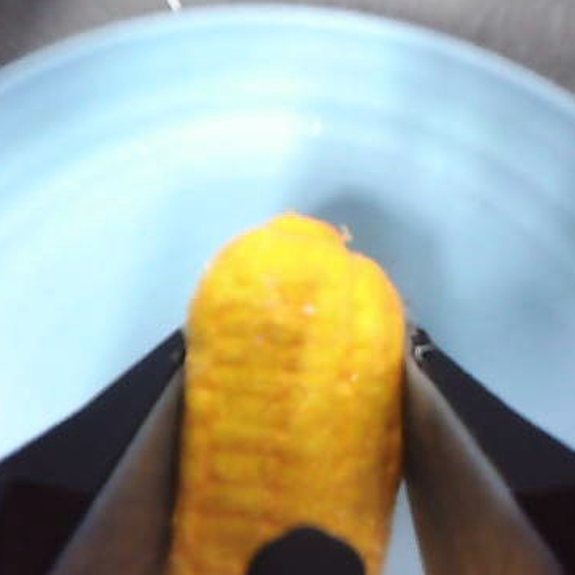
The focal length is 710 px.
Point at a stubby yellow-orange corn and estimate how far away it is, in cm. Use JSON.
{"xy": [291, 430], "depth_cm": 10.0}
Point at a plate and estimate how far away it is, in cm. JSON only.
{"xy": [24, 242], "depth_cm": 15.5}
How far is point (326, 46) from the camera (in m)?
0.144
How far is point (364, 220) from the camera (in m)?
0.150
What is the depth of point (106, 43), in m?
0.145
